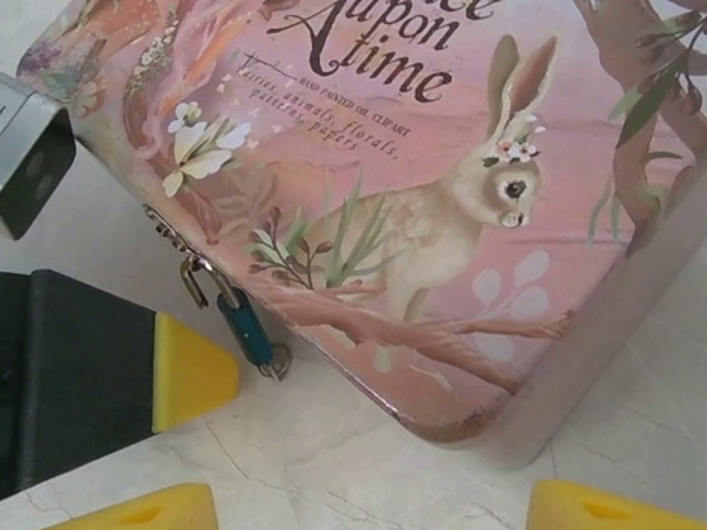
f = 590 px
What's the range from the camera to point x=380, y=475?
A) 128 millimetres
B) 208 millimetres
B) 208 millimetres
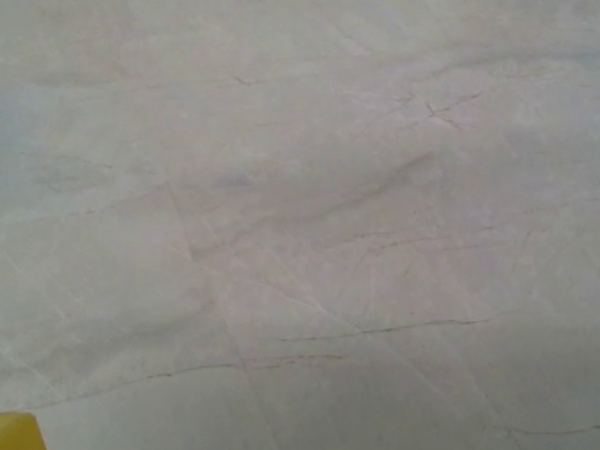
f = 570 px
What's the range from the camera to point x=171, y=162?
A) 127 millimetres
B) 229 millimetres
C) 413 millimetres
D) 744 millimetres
B) 229 millimetres
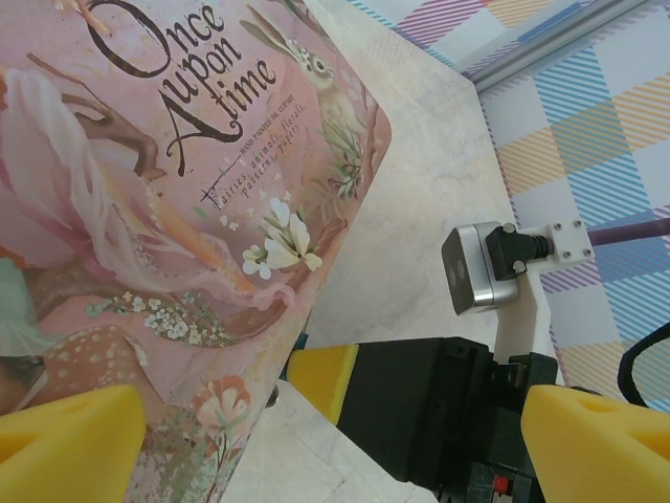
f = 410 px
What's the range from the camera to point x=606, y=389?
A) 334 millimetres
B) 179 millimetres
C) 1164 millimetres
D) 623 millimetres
D) 623 millimetres
